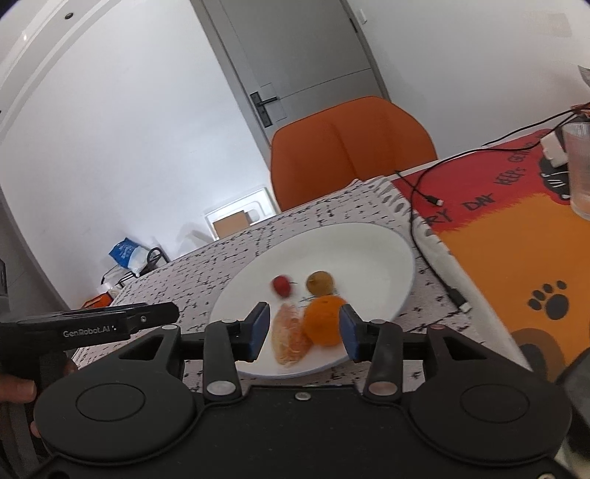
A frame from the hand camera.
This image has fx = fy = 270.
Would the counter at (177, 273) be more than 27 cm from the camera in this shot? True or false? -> true
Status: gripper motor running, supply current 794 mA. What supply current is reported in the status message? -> 794 mA
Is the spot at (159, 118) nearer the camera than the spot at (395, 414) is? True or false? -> false
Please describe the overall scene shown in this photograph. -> A black gripper is positioned in front of a white plate holding several round, fruit-like items, on a table with a speckled covering. An orange chair and a grey door stand behind the table, and black cables lie across a colourful mat with a paw print on the right. Part of a hand is visible at the left edge.
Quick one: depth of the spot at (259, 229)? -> Around 48.7 cm.
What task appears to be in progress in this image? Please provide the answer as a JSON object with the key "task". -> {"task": "using a gripper to pick up or handle food items on a white plate"}
